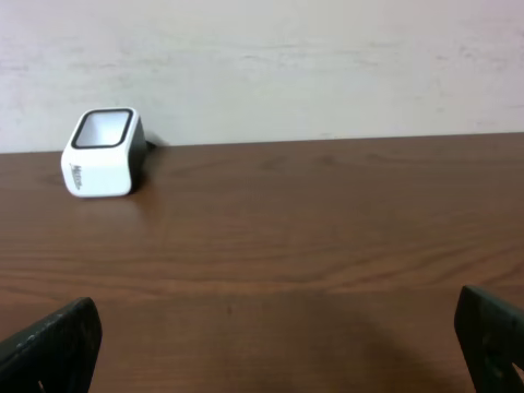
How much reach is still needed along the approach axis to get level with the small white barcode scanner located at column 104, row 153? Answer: 35.3 centimeters.
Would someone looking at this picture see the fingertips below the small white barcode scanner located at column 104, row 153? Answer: Yes.
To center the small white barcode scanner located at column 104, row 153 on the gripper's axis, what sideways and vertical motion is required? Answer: 21.1 centimeters left / 6.6 centimeters down.
